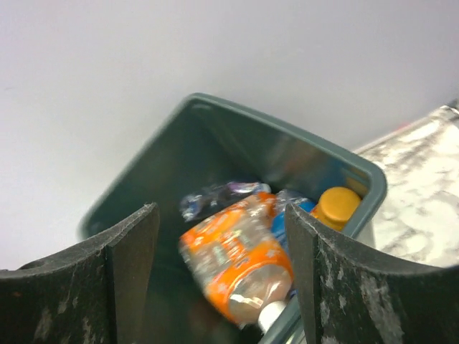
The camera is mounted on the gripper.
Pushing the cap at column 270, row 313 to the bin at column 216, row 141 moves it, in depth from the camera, farther
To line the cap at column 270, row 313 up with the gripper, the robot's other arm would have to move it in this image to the left.
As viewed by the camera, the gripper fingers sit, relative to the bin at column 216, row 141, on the right.
